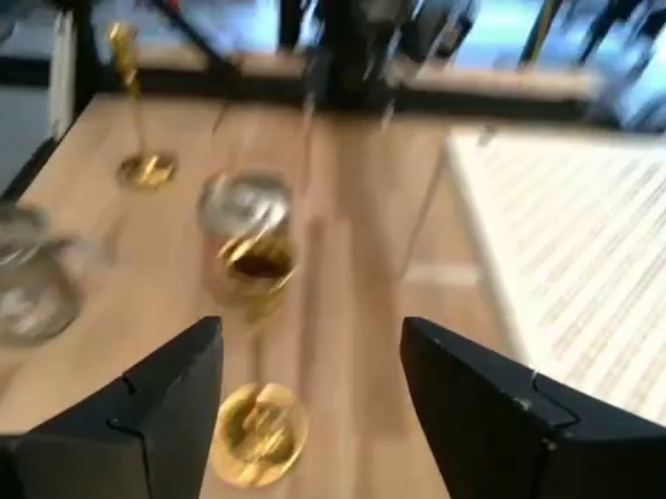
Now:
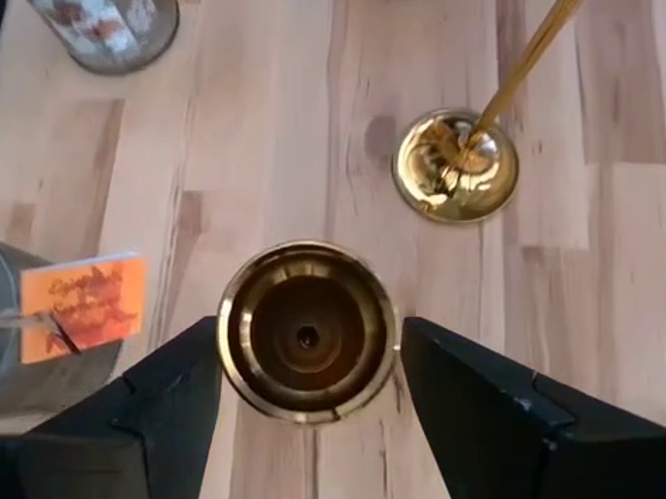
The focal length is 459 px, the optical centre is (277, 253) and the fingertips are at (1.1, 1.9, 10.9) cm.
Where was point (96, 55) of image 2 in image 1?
[6, 334]
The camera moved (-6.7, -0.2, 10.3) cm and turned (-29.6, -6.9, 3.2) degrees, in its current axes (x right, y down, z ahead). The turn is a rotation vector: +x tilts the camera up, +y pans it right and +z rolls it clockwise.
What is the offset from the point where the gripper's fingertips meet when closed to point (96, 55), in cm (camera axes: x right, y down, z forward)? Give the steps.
In image 1: (6, 334)
Lens distortion: small
Corrected for the turn = (6, 334) rotated by (29.6, 6.9, -3.2) degrees = (67, 106)
Parallax in y = 106 - 55 = 51 px
Pixels from centre = 106 - 253 = -147 px
Depth = (focal length × move down - pixels from centre × move ahead) / parallax = (459 × (-0.2) - (-147) × 10.3) / 51 = (-91.8 - (-1514.1)) / 51 = 1422.3 / 51 = 27.9 cm
Right of the camera ≈ -11.1 cm
Down from the camera ≈ -12.1 cm
Offset = (right, down, depth) - fingertips = (-11.1, -12.1, 27.9) - (1.1, 1.9, 10.9) = (-12.2, -14.0, 17.0) cm
Between the fingers? no
